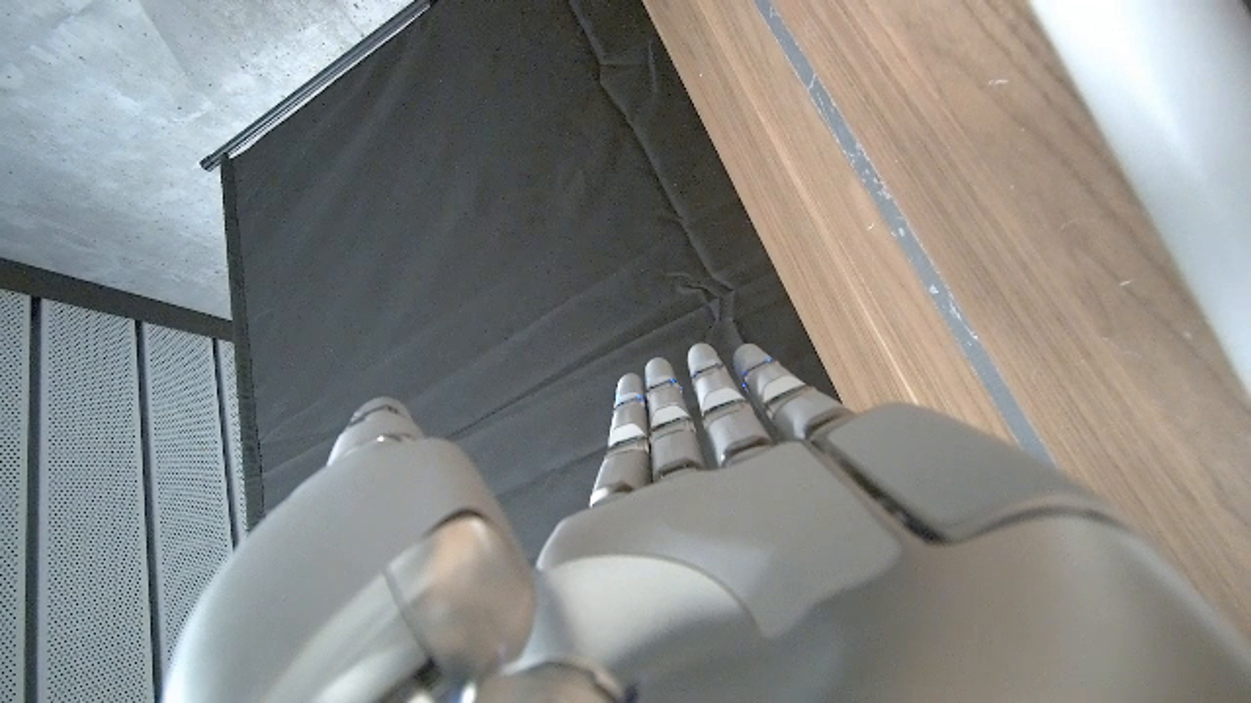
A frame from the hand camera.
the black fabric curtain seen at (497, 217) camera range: 26.7 inches
